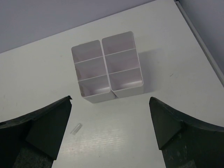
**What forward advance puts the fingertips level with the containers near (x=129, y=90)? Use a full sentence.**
Projected onto the approach axis, the distance from the fingertips to the containers near (x=129, y=90) comes to 0.162 m.

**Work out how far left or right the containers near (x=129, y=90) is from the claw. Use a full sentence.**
To line the gripper up with the containers near (x=129, y=90), it needs to move 0.047 m right.

